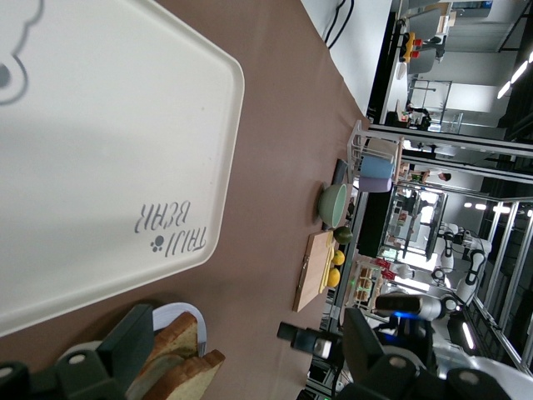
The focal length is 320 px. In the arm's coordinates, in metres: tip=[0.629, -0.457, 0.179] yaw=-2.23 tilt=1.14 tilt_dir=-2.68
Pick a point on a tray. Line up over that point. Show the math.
Tray: pixel (121, 103)
Spot straight below the gripper: (35, 239)
Gap right in the image ≈ 0.101 m
Gap up in the image ≈ 0.079 m
Image right, in the arm's axes = (cos(yaw), sin(yaw)) = (cos(-2.23), sin(-2.23)) = (-0.612, -0.790)
Image up, in the arm's axes = (-sin(yaw), cos(yaw)) = (0.790, -0.612)
Move = gap right * image right + gap up * image up = 0.101 * (-0.612, -0.790) + 0.079 * (0.790, -0.612) = (0.001, -0.128) m
Target = tip + move = (0.629, -0.457) + (0.001, -0.128) = (0.630, -0.585) m
Length of the move = sqrt(0.001^2 + (-0.128)^2) = 0.128 m
Lined up before the move (within 0.02 m)? 0.128 >= 0.02, so no
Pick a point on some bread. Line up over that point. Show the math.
Bread: pixel (186, 382)
Spot straight below the gripper: (35, 239)
Gap right in the image ≈ 0.039 m
Gap up in the image ≈ -0.175 m
Image right, in the arm's axes = (cos(yaw), sin(yaw)) = (cos(-2.23), sin(-2.23)) = (-0.612, -0.790)
Image up, in the arm's axes = (-sin(yaw), cos(yaw)) = (0.790, -0.612)
Move = gap right * image right + gap up * image up = 0.039 * (-0.612, -0.790) + (-0.175) * (0.790, -0.612) = (-0.162, 0.076) m
Target = tip + move = (0.629, -0.457) + (-0.162, 0.076) = (0.467, -0.381) m
Length of the move = sqrt((-0.162)^2 + 0.076^2) = 0.179 m
Lined up before the move (within 0.02 m)? 0.179 >= 0.02, so no
